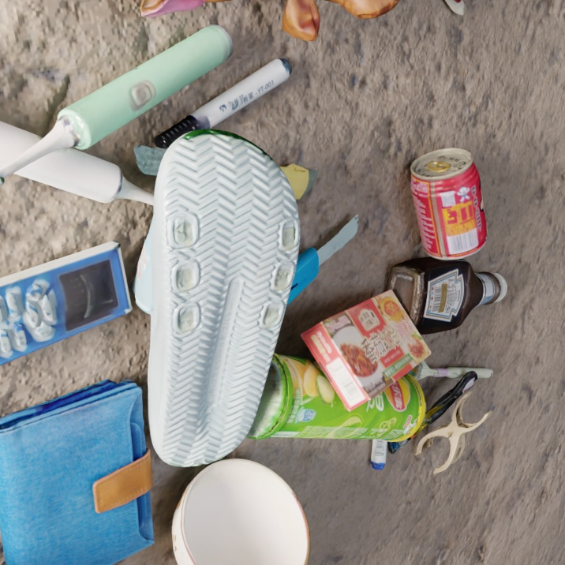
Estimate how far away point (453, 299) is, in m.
0.76
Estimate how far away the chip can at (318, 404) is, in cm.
64.1
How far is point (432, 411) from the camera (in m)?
0.80
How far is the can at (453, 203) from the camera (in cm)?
71.8
